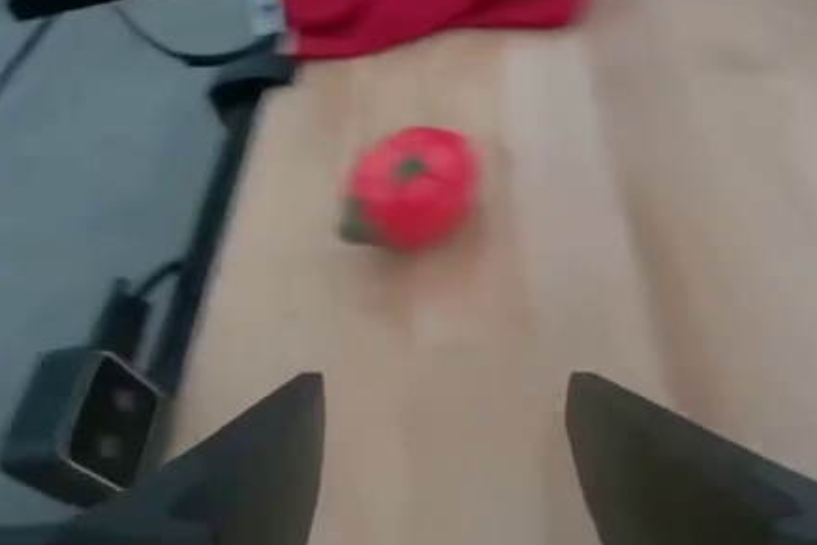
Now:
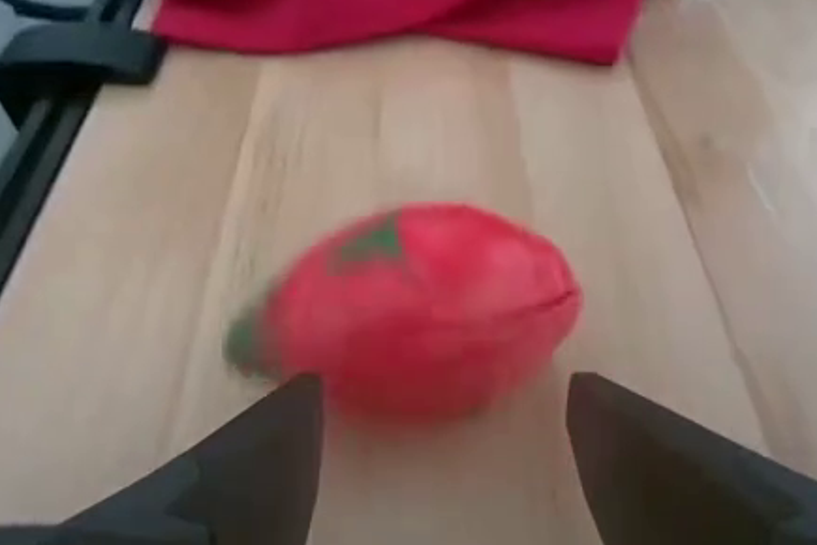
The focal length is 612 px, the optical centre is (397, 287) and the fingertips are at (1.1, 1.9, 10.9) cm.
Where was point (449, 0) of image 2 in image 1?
[462, 4]
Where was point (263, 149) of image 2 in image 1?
[362, 111]
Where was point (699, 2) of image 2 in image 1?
out of view
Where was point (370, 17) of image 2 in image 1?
[416, 23]
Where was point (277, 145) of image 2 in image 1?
[369, 108]
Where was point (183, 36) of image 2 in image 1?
[311, 52]
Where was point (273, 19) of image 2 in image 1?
[360, 34]
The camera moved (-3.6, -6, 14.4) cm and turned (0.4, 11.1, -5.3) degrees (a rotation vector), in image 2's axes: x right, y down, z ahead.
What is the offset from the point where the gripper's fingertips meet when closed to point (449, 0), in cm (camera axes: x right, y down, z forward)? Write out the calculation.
In image 1: (462, 4)
Lens distortion: small
With the camera's turn undone = (462, 4) rotated by (-0.4, -11.1, 5.3) degrees = (369, 12)
Parallax in x = 369 - 449 = -80 px
Pixels from centre = 369 - 397 = -28 px
Depth = (focal length * move right - pixels from centre * move ahead) / parallax = (612 * (-3.6) - (-28) * 14.4) / (-80) = (-2203.2 - (-403.2)) / (-80) = -1800 / (-80) = 22.5 cm
Right of the camera = (x - centre x) * depth / focal length = (449 - 397) * 22.5 / 612 = 1.9 cm
Down from the camera = (y - centre y) * depth / focal length = (0 - 287) * 22.5 / 612 = -10.6 cm
From the fingertips = (right, down, depth) - fingertips = (1.9, -10.6, 22.5) - (1.1, 1.9, 10.9) = (0.8, -12.5, 11.6) cm
If I closed now, would that point be between the fingertips? no
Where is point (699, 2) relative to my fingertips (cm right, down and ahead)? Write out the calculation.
In image 1: out of view, so can't triangulate
Depth: about 25.4 cm
Right of the camera: about 12.7 cm
Down from the camera: about -12.0 cm
From the fingertips = (right, down, depth) - fingertips = (12.7, -12.0, 25.4) - (1.1, 1.9, 10.9) = (11.6, -13.9, 14.5) cm
If I closed now, would that point be between the fingertips? no
